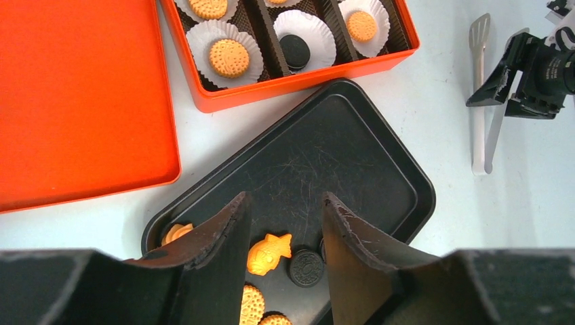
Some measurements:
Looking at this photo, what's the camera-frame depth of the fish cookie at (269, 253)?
From where the picture was taken, the fish cookie at (269, 253) is about 33.7 cm away.
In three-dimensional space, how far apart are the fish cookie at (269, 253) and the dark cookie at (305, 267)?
Taking depth into account, the fish cookie at (269, 253) and the dark cookie at (305, 267) are 5.0 cm apart.
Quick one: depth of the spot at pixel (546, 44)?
By my estimate, the spot at pixel (546, 44) is 40.2 cm from the camera.
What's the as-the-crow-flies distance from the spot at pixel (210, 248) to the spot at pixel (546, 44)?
The real-world distance between the spot at pixel (210, 248) and the spot at pixel (546, 44) is approximately 53.3 cm.
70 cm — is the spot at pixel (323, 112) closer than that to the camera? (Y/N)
Y
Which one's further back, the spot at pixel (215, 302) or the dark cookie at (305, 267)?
In this photo, of the spot at pixel (215, 302) and the dark cookie at (305, 267), the more distant one is the dark cookie at (305, 267).
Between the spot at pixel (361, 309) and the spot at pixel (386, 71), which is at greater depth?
Of the two, the spot at pixel (361, 309) and the spot at pixel (386, 71), the farther is the spot at pixel (386, 71).
